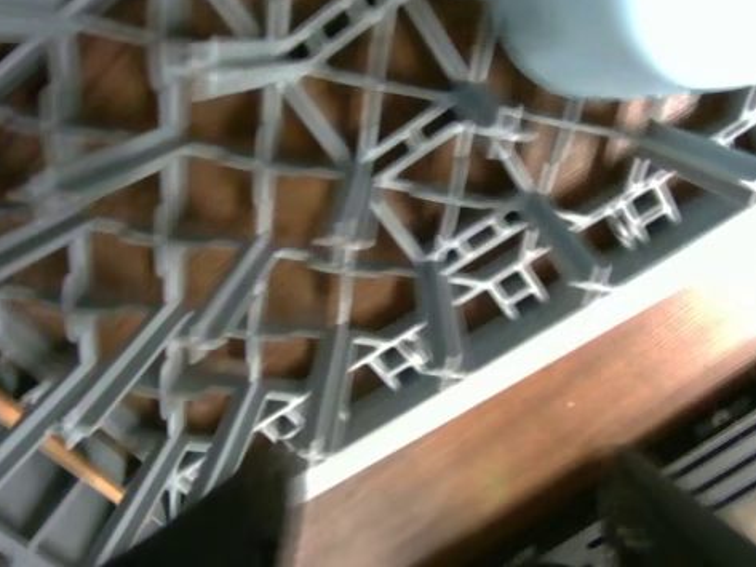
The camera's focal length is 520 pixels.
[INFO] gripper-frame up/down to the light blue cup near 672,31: 7 cm up
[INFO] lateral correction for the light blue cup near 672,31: Right
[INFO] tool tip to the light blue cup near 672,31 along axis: 5 cm
